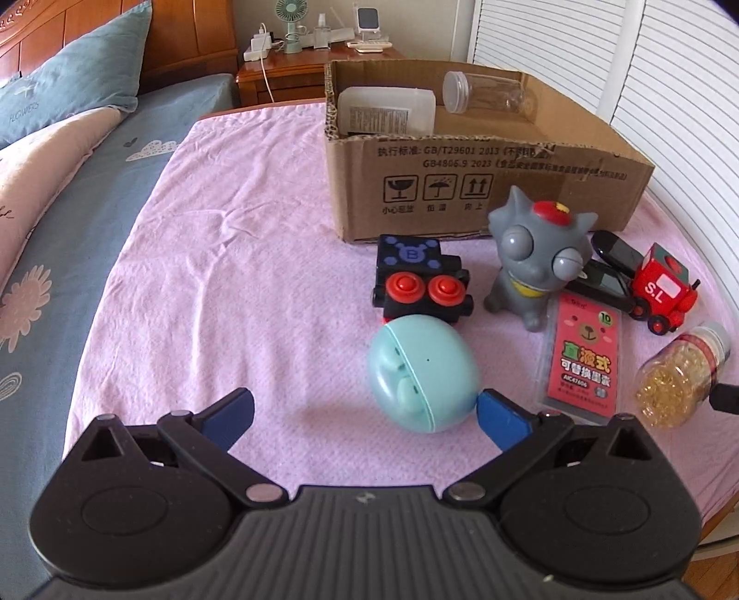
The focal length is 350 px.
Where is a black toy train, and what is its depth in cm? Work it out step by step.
Pixel: (418, 284)
Edges: (376, 277), (469, 281)
Apparent span = sqrt((469 - 376)^2 + (281 - 277)^2) = 93 px
Physical span ≈ 4.9 cm
Distance = focal length * physical span / apparent span = 350 * 4.9 / 93 = 18.4 cm
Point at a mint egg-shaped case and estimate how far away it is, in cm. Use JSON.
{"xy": [423, 374], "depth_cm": 14.1}
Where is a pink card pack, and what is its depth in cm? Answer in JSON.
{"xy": [584, 360], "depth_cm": 16.2}
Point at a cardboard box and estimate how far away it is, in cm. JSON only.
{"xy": [485, 184], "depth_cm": 19.2}
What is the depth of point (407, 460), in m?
0.14
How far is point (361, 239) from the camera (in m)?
0.22
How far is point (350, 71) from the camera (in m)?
0.32
